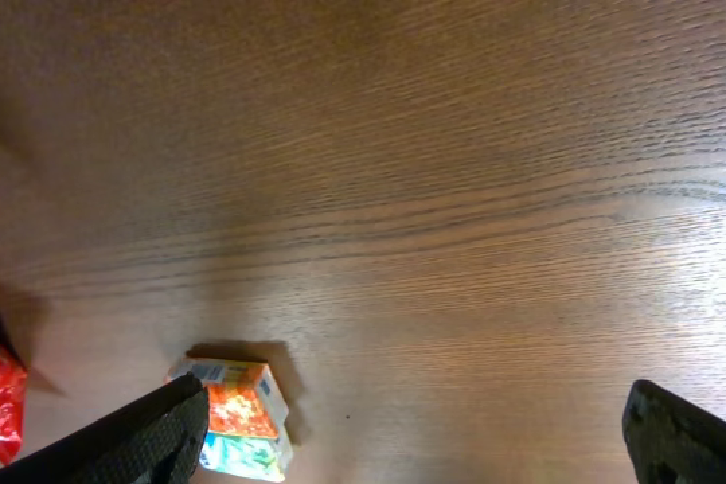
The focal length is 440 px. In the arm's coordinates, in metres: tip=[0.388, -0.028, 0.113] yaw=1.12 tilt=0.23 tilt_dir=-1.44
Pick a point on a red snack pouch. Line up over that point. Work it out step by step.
Red snack pouch: pixel (7, 365)
Going straight down, the gripper lands at: (468, 179)
Error right in the image: about -0.368 m
Error up in the image: about -0.198 m
Image right, in the arm's axes = (cos(yaw), sin(yaw)) = (cos(1.12), sin(1.12)) = (0.436, 0.900)
Image up, in the arm's axes = (-sin(yaw), cos(yaw)) = (-0.900, 0.436)
Move = error right * image right + error up * image up = -0.368 * (0.436, 0.900) + (-0.198) * (-0.900, 0.436) = (0.018, -0.418) m
Goal = tip + move = (0.388, -0.028) + (0.018, -0.418) = (0.406, -0.446) m
Length of the move = sqrt(0.018^2 + (-0.418)^2) = 0.418 m
Lined up before moving (within 0.02 m)? 0.418 >= 0.02, so no
